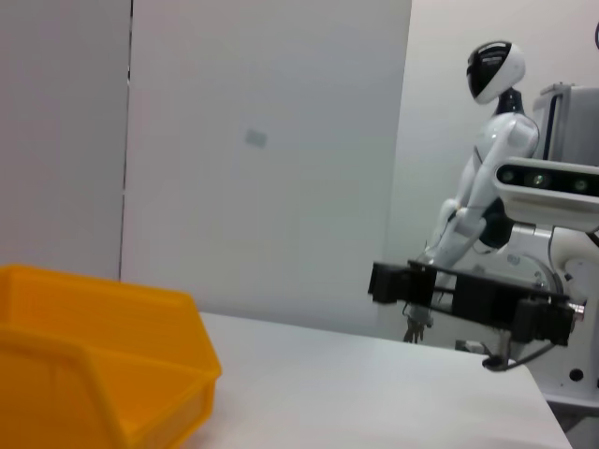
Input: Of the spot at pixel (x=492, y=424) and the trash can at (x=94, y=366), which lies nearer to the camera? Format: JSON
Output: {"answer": "trash can at (x=94, y=366)"}
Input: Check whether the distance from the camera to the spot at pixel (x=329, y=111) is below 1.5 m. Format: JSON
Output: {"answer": true}
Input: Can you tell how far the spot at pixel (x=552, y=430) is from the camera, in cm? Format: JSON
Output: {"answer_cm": 57.3}
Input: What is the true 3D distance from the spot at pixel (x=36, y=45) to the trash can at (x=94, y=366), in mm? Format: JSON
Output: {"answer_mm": 458}
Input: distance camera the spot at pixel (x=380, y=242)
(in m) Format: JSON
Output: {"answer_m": 0.839}
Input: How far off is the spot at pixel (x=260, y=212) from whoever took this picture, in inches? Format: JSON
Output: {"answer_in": 34.0}
